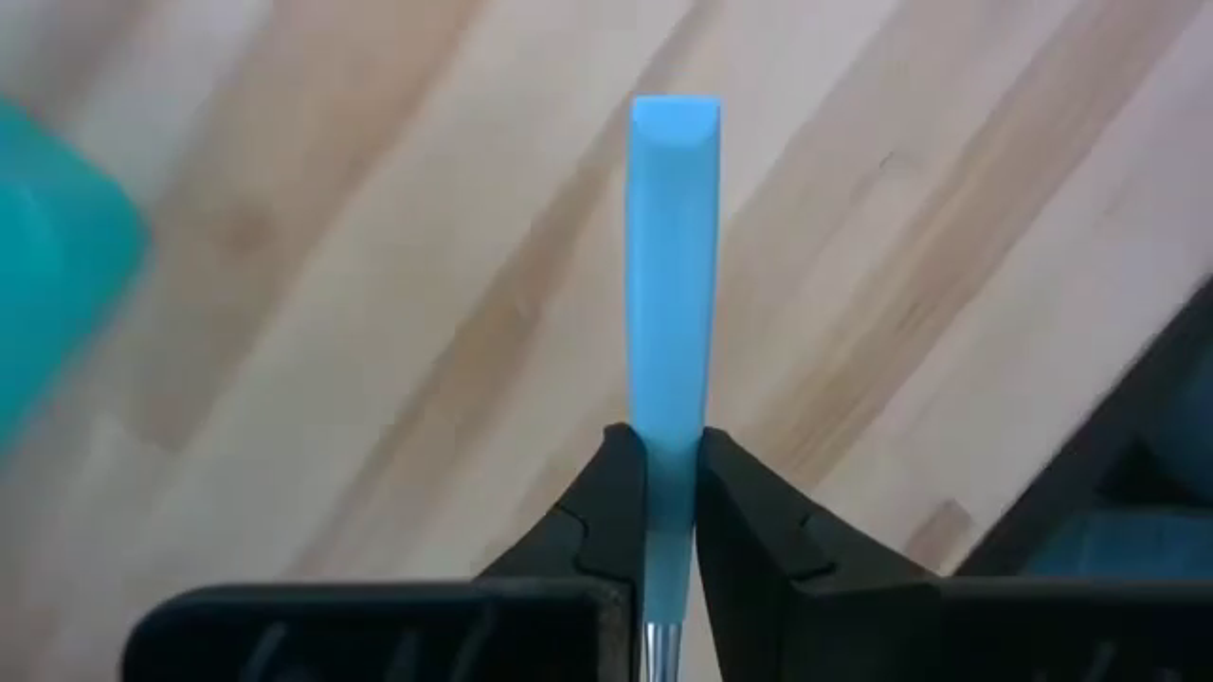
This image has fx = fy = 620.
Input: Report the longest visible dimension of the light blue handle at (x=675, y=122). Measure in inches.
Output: Roughly 3.5 in at its longest.
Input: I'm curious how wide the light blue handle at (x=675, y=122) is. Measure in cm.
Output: 1.3 cm wide.
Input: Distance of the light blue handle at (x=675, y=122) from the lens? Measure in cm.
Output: About 8.8 cm from the camera.
